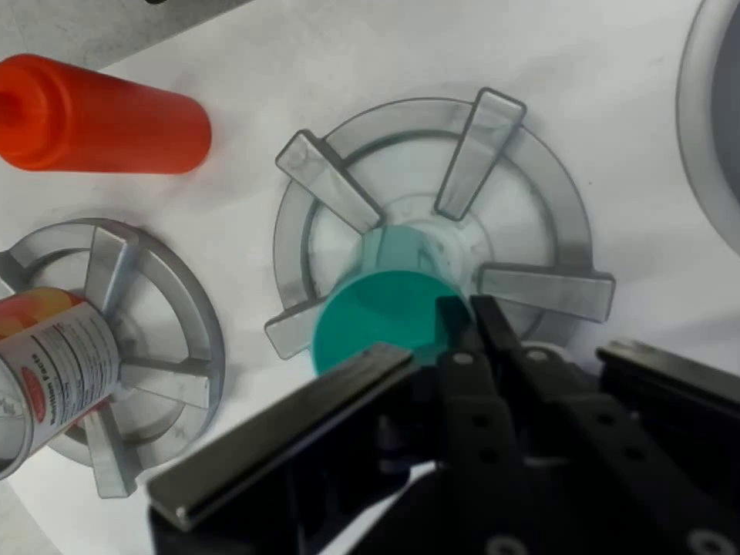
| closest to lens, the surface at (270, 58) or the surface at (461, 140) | surface at (461, 140) |
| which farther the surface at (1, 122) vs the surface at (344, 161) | surface at (344, 161) |
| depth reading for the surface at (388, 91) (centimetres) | 23.4 |
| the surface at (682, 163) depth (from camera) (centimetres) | 20.9 |
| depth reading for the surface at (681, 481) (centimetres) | 8.0 |
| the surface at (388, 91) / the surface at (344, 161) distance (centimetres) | 3.5 |
